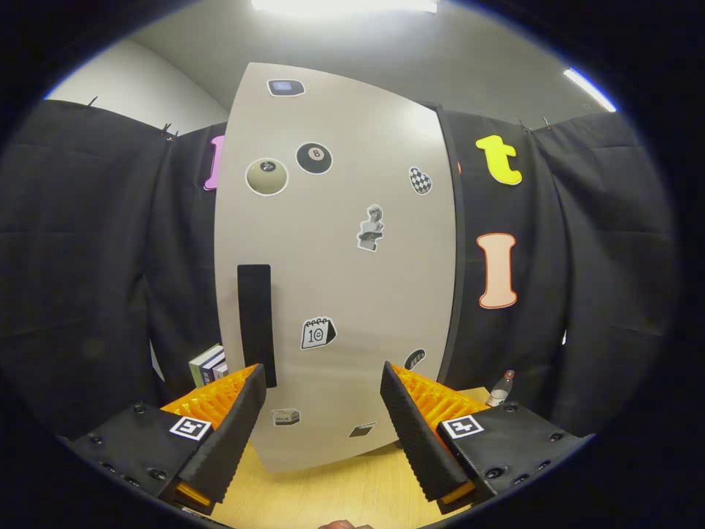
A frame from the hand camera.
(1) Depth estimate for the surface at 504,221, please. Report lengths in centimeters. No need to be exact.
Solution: 75 cm
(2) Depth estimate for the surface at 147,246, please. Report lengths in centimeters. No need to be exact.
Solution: 68 cm
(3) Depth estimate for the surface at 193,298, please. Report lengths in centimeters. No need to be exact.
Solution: 69 cm
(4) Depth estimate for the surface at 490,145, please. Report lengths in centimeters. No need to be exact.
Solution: 74 cm
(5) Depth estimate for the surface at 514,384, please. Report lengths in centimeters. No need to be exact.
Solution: 72 cm
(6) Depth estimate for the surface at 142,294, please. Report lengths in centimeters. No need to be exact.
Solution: 65 cm
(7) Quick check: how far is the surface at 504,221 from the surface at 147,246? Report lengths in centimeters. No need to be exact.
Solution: 135 cm
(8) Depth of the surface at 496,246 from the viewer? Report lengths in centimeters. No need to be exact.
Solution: 75 cm
